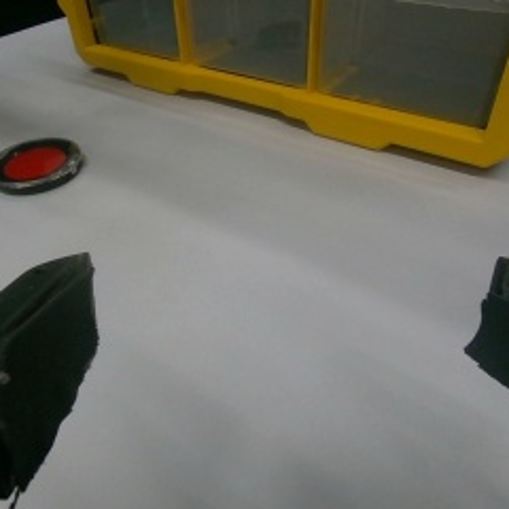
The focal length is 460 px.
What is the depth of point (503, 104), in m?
0.248
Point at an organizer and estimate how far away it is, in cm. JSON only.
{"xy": [420, 75], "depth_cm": 27.6}
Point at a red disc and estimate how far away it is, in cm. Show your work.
Pixel: (37, 162)
Edges: (4, 171), (66, 155)
Size in pixels = √((66 − 4)² + (171 − 155)²) = 64 px
Real size ≈ 4.0 cm
Depth = focal length × real size / size in pixels = 460 × 4.0 / 64 = 28.8 cm
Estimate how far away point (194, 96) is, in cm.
39.3
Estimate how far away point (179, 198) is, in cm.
27.9
